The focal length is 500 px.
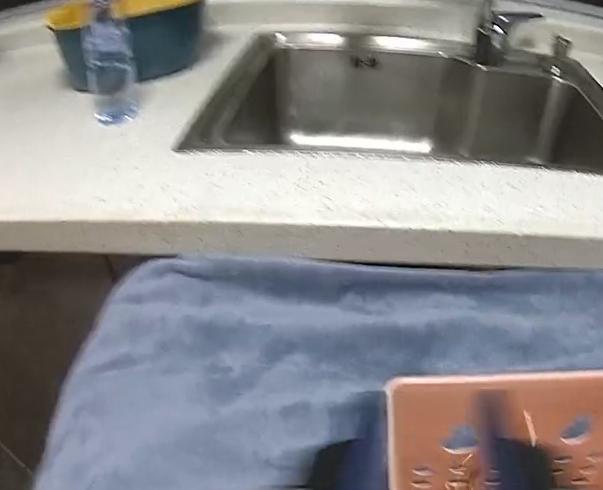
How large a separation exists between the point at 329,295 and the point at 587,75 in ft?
2.06

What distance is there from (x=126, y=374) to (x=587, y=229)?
0.41 meters

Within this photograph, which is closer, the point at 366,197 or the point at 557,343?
the point at 557,343

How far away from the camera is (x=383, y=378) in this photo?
353 millimetres

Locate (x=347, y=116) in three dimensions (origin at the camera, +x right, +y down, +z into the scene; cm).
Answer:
(7.5, -22.5, 86.8)

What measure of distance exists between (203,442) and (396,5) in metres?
0.77

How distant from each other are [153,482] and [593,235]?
40.7 cm

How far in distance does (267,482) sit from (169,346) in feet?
0.48

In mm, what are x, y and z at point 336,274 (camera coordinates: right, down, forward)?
(30, 25, 426)

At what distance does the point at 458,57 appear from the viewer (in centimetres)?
76.9

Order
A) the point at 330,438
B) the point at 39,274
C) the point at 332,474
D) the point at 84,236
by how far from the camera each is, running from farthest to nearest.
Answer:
the point at 39,274 → the point at 84,236 → the point at 330,438 → the point at 332,474

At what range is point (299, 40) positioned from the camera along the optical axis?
82.0 cm

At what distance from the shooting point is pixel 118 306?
1.439ft

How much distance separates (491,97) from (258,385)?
2.091 ft

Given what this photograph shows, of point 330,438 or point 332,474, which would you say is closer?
point 332,474

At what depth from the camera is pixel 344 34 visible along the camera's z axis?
2.727 feet

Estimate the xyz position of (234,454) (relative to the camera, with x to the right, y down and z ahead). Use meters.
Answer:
(-0.050, 0.137, 0.316)

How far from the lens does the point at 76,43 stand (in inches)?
23.55

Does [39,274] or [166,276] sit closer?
[166,276]

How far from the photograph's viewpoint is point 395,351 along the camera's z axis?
37.1 cm

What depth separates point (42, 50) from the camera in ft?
2.96

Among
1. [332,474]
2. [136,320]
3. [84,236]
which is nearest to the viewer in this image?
[332,474]

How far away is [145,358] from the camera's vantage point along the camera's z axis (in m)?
0.39
